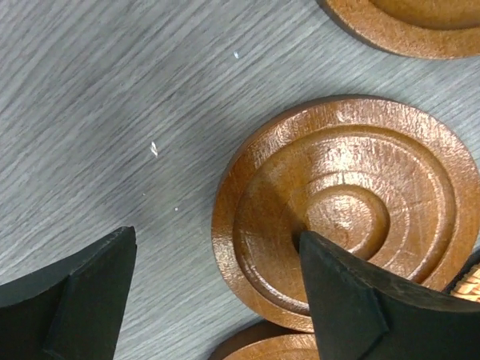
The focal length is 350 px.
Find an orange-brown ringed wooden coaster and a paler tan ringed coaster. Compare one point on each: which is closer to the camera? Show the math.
Orange-brown ringed wooden coaster: pixel (268, 355), depth ≈ 17.4 cm
Paler tan ringed coaster: pixel (355, 171), depth ≈ 13.6 cm
Comparison: 13.6 < 17.4
Answer: paler tan ringed coaster
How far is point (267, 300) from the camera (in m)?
0.159
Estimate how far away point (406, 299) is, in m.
0.072
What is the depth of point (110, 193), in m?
0.150
